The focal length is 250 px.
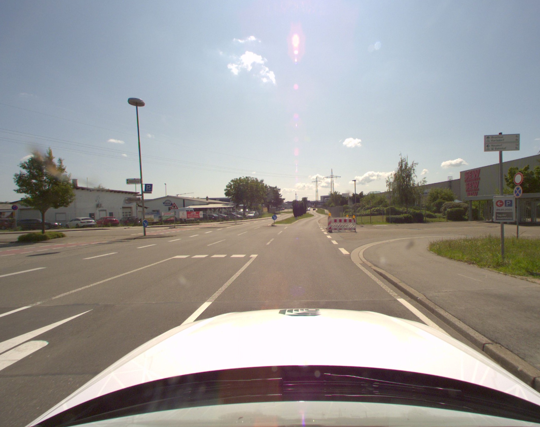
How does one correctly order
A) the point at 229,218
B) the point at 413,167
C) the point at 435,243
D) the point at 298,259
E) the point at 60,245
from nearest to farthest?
the point at 298,259 → the point at 435,243 → the point at 60,245 → the point at 413,167 → the point at 229,218

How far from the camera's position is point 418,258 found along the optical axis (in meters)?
7.30

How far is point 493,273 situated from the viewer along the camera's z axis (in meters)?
4.94

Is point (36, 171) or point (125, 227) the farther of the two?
point (125, 227)

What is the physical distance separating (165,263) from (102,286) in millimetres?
2400

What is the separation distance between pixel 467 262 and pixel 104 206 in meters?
51.4

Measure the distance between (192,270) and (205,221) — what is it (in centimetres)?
3610

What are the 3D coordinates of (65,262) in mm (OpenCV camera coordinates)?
(-7067, 1706, 9521)

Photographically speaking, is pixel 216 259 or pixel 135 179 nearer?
pixel 216 259

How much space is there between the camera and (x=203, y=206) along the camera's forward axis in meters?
65.4

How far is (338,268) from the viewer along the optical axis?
21.8ft

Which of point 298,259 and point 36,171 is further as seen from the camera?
point 36,171

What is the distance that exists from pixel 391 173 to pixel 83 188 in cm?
4543

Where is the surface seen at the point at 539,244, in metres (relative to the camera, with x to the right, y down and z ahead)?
(9.79, 1.11, 8.01)

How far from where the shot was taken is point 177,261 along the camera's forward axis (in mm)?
8657

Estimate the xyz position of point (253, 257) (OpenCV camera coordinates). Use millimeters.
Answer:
(-550, 1542, 9011)

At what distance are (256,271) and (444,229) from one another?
17801 millimetres

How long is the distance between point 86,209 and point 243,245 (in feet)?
131

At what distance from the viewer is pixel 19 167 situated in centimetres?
2122

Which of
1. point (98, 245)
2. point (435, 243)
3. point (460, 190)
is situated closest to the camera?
point (435, 243)

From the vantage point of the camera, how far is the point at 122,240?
19056 millimetres

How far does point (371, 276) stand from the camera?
5611mm

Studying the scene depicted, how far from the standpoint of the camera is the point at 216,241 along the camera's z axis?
14485mm
